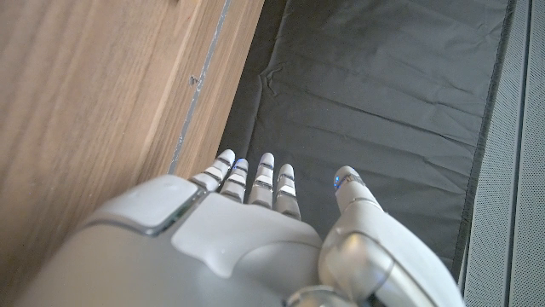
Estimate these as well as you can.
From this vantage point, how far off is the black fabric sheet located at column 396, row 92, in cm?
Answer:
about 61.2 cm
